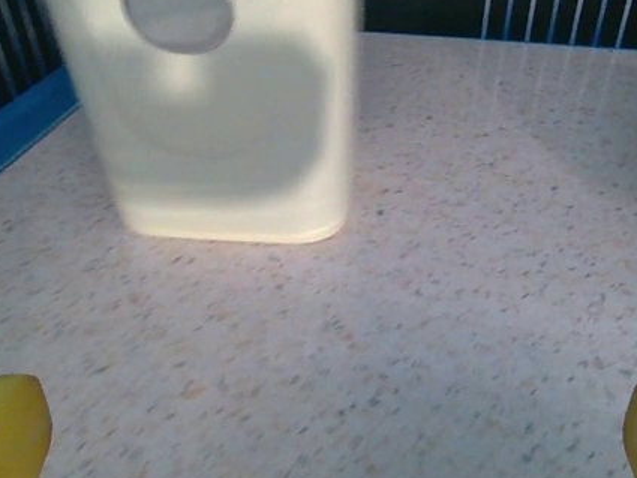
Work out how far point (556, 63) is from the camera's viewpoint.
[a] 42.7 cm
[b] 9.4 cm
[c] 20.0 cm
a
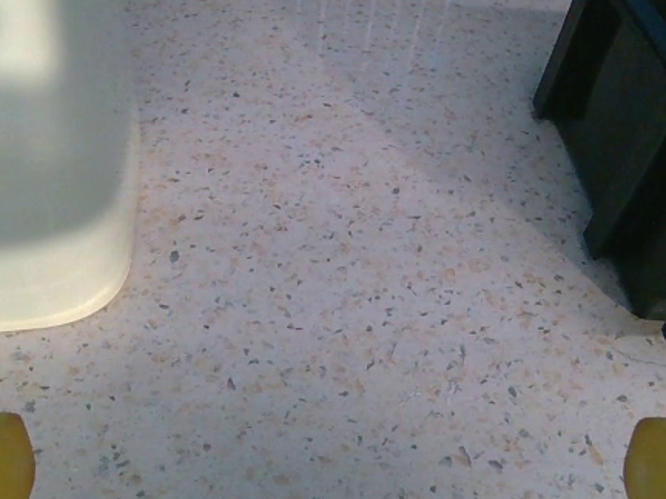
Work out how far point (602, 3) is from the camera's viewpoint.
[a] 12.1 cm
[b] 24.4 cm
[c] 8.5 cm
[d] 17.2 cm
b
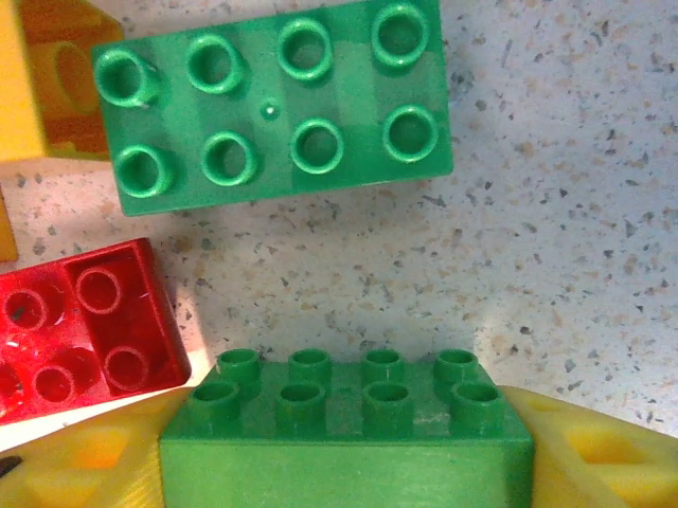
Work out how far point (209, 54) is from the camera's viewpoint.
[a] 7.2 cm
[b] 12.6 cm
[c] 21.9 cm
a
